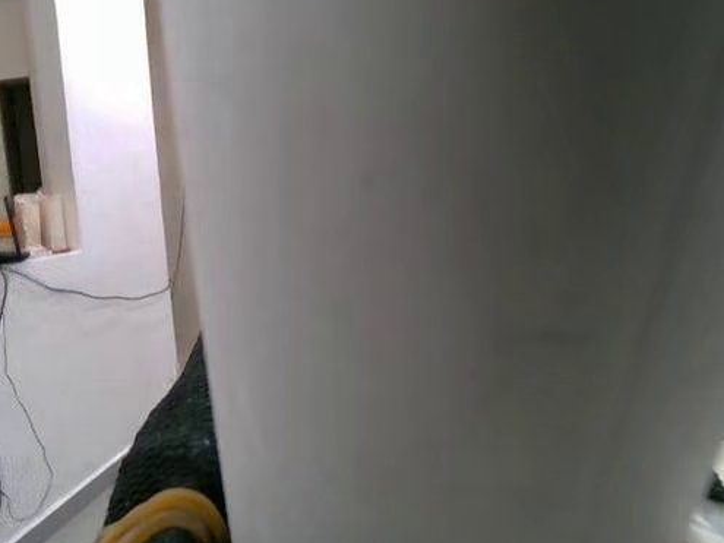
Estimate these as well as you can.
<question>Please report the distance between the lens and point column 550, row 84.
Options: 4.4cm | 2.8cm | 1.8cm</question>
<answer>4.4cm</answer>
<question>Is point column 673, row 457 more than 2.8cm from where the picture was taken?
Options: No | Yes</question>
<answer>Yes</answer>
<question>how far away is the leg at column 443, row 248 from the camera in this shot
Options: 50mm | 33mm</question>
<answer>50mm</answer>
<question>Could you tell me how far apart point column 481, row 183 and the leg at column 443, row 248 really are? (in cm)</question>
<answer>0.6cm</answer>
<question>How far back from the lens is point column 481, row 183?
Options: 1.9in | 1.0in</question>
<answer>1.9in</answer>
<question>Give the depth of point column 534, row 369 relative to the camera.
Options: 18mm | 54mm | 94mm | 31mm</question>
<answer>54mm</answer>
